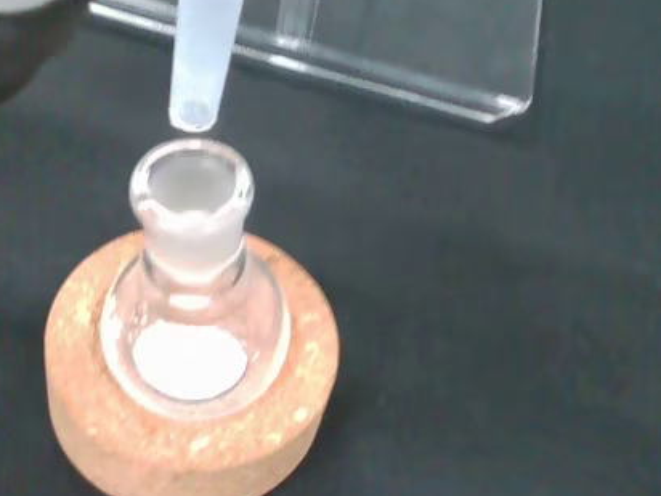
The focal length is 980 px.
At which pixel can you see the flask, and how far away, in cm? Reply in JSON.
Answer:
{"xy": [190, 288], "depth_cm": 23.4}

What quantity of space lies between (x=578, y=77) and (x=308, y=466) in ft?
0.71

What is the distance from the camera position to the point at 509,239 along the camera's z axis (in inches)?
13.68

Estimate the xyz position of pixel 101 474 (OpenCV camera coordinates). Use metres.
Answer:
(-0.060, 0.059, 0.255)

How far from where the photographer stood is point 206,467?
0.795 feet

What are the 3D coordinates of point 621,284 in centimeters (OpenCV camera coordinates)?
(10.2, 1.3, 34.5)

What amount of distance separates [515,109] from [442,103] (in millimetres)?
30

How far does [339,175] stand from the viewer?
1.153 feet

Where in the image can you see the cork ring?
(196,440)

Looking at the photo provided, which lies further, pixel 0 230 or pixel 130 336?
pixel 0 230

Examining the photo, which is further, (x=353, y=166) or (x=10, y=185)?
(x=353, y=166)

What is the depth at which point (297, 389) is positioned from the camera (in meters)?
0.26

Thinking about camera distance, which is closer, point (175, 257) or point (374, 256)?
point (175, 257)

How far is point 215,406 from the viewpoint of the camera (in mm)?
251

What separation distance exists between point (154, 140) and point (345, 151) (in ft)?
0.23

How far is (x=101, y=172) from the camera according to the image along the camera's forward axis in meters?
0.33

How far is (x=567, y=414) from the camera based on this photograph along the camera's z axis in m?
0.31

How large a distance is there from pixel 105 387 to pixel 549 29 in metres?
0.27

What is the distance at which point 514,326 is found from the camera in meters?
0.32
